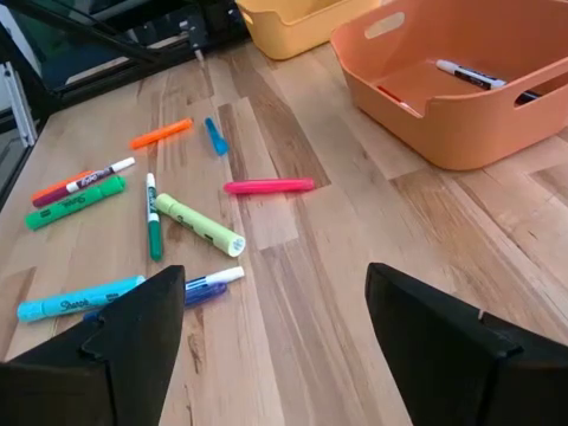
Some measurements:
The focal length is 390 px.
- For an arm entering from the left edge of the camera's view, which of the pink marker at pixel (272, 185) or the light blue marker at pixel (88, 299) is first in line?
= the light blue marker
- If the goal is to get the light blue marker at pixel (88, 299) farther from the photo's vertical midline, should I tap its left or right side?
= right
